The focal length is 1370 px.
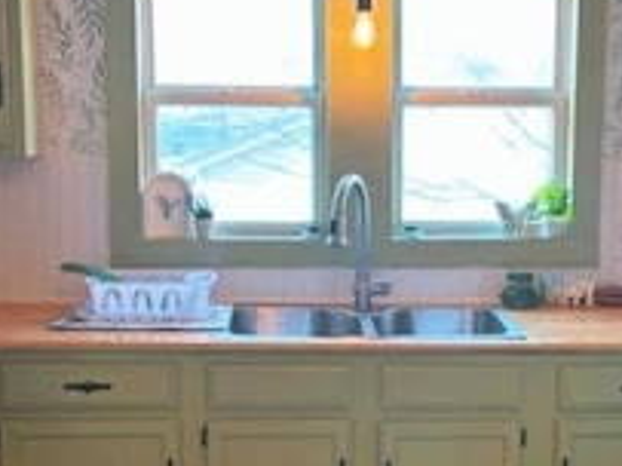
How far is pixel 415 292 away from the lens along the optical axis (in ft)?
14.1

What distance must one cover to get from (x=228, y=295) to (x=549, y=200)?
1049 millimetres

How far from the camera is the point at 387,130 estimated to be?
4.25 meters

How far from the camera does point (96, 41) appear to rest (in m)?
4.21

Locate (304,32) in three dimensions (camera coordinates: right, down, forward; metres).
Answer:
(-0.01, -0.62, 4.29)

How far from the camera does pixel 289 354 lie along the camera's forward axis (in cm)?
367

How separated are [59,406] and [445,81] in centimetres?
157

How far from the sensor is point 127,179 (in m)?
4.25

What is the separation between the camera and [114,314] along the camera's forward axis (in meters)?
3.94

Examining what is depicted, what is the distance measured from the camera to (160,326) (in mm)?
3873

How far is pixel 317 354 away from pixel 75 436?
2.26 feet

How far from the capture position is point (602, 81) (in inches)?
167

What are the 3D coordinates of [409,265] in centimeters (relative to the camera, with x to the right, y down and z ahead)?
(31, 10, 429)

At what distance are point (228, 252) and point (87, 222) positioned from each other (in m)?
0.44

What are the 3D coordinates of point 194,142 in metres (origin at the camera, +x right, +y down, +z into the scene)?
(-0.36, -0.28, 4.34)

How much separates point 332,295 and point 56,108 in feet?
3.32

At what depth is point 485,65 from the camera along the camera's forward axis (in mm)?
4320

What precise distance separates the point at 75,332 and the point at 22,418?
0.27 metres
